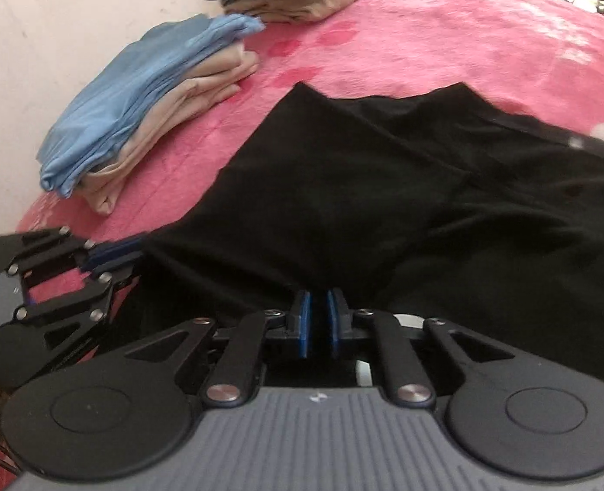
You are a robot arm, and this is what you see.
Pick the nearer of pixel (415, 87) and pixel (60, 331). pixel (60, 331)
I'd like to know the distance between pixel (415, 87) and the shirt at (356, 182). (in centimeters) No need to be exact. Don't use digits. twelve centimetres
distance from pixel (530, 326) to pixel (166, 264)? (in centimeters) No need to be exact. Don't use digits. twenty-one centimetres
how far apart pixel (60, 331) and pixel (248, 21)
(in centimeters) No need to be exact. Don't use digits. thirty-four centimetres
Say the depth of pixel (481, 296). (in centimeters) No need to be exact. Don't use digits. fourteen centimetres
